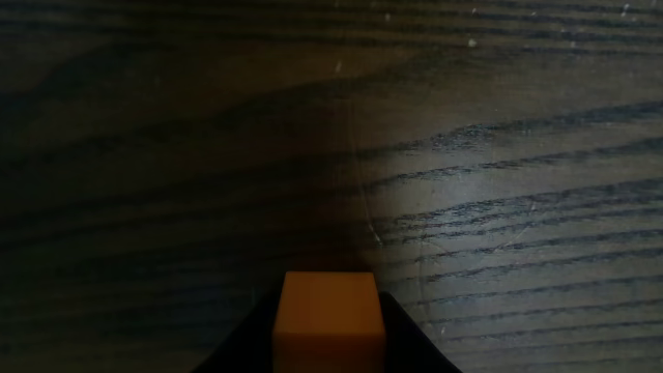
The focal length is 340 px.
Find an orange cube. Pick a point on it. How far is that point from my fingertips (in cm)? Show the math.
Where the fingertips would meet: pixel (325, 311), depth ≈ 9.7 cm
Orange cube: pixel (327, 337), depth ≈ 7.3 cm
Forward = object depth − fingertip depth = 7.3 − 9.7 = -2.4 cm
Right of the fingertips ≈ 0.0 cm
Down from the fingertips ≈ -0.3 cm
Total distance = √(forward² + right² + down²) = √((-2.4)² + 0.0² + (-0.3)²) = 2.4 cm
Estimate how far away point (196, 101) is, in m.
0.084
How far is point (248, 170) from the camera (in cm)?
8.9
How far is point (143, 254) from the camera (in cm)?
9.5
